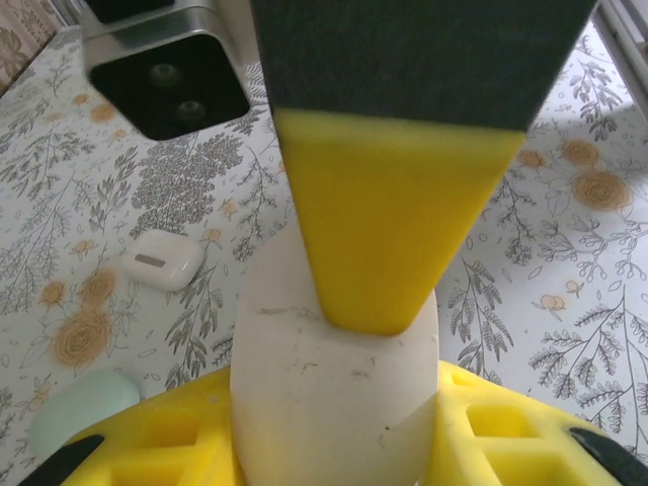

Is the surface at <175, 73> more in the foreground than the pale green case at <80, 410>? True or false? True.
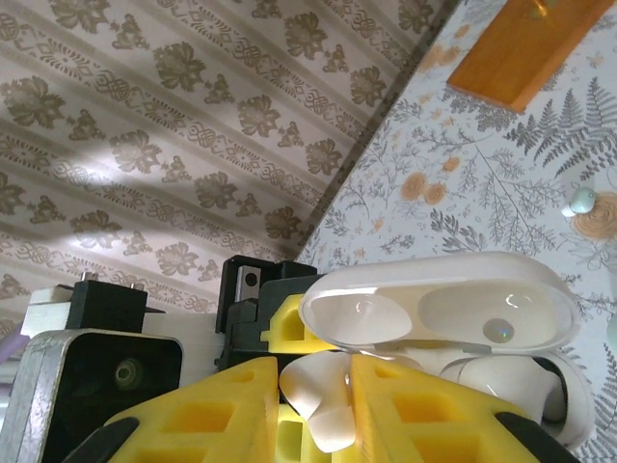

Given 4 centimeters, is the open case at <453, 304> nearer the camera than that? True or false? False.
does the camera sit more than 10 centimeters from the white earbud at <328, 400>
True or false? False.
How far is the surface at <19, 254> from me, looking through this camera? 56.4 centimeters.
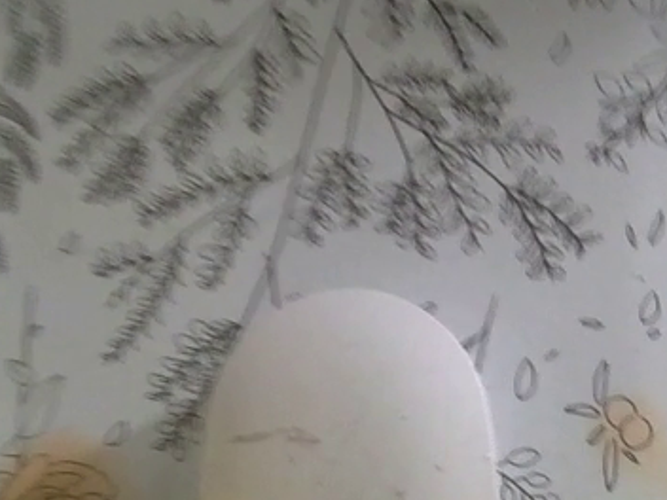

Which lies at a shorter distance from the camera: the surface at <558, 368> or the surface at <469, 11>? The surface at <558, 368>.
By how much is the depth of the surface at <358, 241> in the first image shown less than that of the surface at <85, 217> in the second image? 51.8 centimeters.
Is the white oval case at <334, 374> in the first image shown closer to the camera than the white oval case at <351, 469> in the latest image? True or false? True.
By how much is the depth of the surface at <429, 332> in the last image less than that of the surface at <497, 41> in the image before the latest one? 33.6 centimeters.
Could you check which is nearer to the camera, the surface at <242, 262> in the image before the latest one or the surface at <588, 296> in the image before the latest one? The surface at <242, 262> in the image before the latest one.
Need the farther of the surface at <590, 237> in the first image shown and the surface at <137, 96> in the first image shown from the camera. The surface at <590, 237> in the first image shown.
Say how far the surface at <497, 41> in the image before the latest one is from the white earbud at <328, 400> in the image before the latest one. 49.1 centimeters.
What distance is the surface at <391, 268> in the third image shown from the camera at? 13.0 centimeters.
